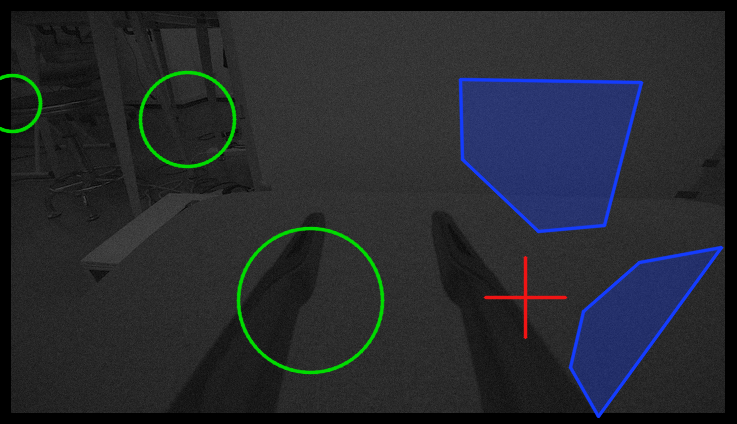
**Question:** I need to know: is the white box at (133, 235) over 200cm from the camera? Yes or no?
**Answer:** no

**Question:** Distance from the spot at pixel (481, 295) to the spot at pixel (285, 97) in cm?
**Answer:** 68.5cm

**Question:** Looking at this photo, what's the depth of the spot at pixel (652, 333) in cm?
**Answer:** 24.2cm

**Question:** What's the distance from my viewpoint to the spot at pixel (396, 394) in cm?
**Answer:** 20.6cm

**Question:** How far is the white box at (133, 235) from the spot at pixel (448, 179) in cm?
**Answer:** 84.7cm

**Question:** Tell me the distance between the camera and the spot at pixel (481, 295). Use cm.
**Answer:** 7.0cm

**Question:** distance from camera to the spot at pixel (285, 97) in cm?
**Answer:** 65.2cm

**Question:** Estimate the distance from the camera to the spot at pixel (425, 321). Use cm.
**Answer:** 25.7cm

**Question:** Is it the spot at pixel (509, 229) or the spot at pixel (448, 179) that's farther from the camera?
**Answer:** the spot at pixel (448, 179)

